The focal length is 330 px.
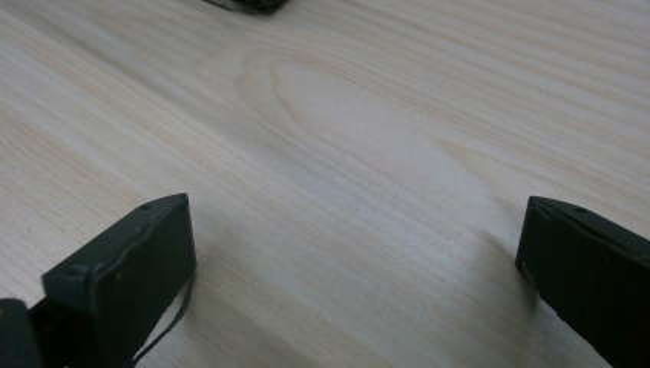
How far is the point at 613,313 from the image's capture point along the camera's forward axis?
59mm

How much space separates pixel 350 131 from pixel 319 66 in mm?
33

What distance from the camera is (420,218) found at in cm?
10.4

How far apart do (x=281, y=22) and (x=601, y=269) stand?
0.457 feet

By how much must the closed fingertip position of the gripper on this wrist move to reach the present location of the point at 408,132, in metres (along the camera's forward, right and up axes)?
(0.006, 0.021, 0.025)

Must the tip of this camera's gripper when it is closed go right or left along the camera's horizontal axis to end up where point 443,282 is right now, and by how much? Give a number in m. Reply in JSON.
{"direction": "right", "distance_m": 0.025}

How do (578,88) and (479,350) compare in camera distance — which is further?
(578,88)

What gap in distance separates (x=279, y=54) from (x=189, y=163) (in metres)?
0.06

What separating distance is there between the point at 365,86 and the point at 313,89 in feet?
0.07

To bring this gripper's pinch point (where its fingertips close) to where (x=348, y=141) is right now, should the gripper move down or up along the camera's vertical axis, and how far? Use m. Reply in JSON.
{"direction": "up", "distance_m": 0.021}

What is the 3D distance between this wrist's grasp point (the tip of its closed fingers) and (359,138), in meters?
0.02

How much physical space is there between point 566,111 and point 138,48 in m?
0.17

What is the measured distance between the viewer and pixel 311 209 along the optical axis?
10.5 centimetres

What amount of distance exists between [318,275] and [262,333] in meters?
0.02

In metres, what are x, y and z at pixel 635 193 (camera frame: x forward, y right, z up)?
(0.107, 0.101, -0.003)

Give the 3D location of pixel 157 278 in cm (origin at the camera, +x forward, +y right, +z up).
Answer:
(6.7, -3.4, -1.9)

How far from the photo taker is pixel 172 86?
128mm

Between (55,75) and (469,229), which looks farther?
(55,75)

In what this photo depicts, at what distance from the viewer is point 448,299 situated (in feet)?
0.30

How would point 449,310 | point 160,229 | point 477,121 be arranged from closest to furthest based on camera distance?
point 160,229 → point 449,310 → point 477,121

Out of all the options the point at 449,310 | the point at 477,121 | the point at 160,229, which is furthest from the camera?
the point at 477,121

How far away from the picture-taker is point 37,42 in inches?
5.51

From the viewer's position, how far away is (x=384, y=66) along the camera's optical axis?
0.13 m

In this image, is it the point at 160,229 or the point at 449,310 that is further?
the point at 449,310

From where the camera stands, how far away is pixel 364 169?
112mm

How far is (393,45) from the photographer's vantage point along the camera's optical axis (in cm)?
13.9

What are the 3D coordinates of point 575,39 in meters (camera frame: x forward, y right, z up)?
(0.140, 0.106, 0.061)
